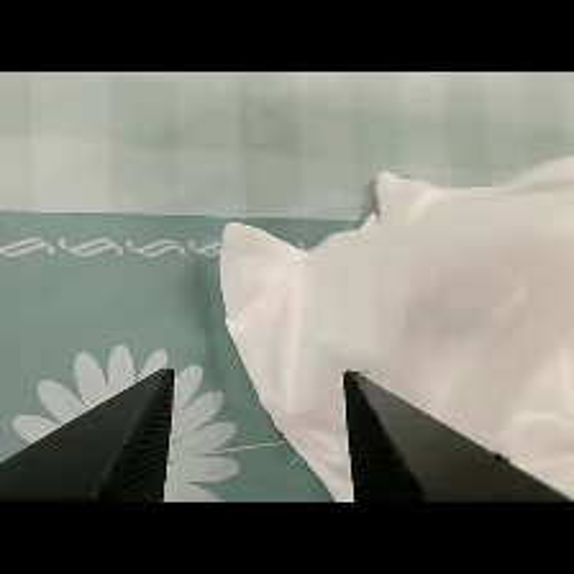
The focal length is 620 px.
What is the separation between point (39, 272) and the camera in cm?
31.4

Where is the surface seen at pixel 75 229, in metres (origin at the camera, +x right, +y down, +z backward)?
(-0.101, -0.036, -0.324)

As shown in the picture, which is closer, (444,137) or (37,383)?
(37,383)

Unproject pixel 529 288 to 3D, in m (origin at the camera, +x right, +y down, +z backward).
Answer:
(0.182, -0.006, -0.428)

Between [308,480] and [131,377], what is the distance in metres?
0.121

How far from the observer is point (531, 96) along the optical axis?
0.475m

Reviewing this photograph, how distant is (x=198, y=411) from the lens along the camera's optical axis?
0.339 metres

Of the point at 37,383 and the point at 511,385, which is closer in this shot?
the point at 37,383

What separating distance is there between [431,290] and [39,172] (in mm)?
251

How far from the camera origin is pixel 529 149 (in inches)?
18.41

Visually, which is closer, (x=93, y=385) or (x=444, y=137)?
(x=93, y=385)

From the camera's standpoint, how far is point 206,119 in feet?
1.189

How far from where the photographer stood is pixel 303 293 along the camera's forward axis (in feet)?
1.227

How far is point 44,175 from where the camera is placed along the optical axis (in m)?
0.321

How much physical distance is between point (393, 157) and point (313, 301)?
11.8 centimetres

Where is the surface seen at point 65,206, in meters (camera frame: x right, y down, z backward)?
(-0.106, -0.048, -0.324)

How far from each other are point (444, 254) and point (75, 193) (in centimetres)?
23.8

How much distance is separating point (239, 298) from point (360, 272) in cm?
8.5

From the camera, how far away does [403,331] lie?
1.310 feet

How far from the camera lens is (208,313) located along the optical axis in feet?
1.144

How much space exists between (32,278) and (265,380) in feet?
0.455
